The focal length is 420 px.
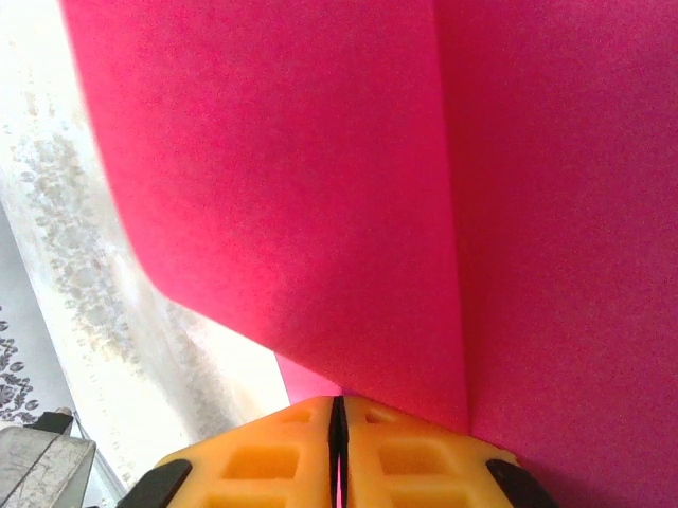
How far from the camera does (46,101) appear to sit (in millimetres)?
205

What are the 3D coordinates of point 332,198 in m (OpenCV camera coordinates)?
(-0.001, -0.011, 0.076)

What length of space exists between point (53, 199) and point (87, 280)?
0.189 feet

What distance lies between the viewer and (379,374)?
82 mm

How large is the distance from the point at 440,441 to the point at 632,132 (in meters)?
0.053

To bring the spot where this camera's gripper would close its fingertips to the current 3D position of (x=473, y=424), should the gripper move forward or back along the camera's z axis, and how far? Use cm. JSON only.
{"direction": "back", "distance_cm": 2.3}

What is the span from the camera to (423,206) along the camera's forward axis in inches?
2.51

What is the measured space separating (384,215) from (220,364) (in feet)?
0.316

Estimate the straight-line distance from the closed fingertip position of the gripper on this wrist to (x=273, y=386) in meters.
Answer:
0.031

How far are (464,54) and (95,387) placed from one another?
0.417m

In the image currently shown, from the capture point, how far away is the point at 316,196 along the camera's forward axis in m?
0.078

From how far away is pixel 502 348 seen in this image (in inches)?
2.46

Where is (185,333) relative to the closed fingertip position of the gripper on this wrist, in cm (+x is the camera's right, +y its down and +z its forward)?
(-5.9, -0.7, 6.4)

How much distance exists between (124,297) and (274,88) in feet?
0.554

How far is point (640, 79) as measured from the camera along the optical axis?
0.042 meters

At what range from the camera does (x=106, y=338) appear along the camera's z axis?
0.269 meters

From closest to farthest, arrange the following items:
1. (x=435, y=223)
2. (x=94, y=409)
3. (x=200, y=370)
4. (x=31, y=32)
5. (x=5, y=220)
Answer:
1. (x=435, y=223)
2. (x=200, y=370)
3. (x=31, y=32)
4. (x=94, y=409)
5. (x=5, y=220)

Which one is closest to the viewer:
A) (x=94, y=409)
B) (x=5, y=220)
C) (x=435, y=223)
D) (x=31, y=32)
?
(x=435, y=223)

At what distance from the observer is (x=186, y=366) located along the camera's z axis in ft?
0.549

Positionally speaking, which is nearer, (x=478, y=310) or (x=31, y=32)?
(x=478, y=310)

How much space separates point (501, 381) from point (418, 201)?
3.1cm

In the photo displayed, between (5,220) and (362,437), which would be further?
(5,220)

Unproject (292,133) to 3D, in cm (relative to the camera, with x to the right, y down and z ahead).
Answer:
(-0.9, -2.3, 7.7)

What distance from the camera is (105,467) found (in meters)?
0.502

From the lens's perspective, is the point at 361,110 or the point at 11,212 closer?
the point at 361,110

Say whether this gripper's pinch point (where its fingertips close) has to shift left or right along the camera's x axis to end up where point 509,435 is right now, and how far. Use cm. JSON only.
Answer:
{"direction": "right", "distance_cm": 2.7}

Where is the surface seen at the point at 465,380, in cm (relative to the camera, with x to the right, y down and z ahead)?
(2.1, 2.0, 6.9)
